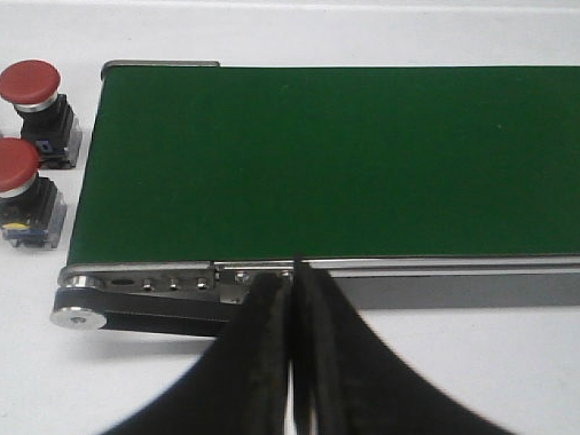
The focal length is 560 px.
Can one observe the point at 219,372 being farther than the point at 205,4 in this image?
No

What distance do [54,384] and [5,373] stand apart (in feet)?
0.098

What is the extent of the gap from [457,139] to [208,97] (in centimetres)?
16.5

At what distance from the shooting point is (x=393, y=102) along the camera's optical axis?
1.237 feet

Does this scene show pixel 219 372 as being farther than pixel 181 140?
No

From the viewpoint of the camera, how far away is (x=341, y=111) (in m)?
0.371

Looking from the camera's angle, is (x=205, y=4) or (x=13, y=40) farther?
(x=205, y=4)

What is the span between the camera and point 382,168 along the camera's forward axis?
34.7 cm

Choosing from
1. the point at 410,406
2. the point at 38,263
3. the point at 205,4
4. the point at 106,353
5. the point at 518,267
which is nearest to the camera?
the point at 410,406

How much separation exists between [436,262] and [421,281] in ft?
0.085

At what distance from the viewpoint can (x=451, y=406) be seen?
67 mm

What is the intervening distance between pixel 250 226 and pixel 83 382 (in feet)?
0.445

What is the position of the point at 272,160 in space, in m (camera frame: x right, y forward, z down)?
(-0.011, 0.346, -0.035)

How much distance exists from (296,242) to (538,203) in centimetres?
14.8

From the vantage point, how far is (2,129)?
0.436 m

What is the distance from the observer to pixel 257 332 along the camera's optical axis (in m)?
0.087

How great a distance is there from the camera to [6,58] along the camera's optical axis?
0.470 m

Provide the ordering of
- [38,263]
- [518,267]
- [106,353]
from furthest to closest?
[38,263], [106,353], [518,267]

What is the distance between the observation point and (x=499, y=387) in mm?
352

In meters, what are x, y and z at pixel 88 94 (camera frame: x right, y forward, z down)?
(-0.164, 0.457, -0.101)

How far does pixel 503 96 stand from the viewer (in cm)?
38.5

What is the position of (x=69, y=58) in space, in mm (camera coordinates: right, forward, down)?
(-187, 475, -135)

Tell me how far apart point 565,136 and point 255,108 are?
0.668 feet
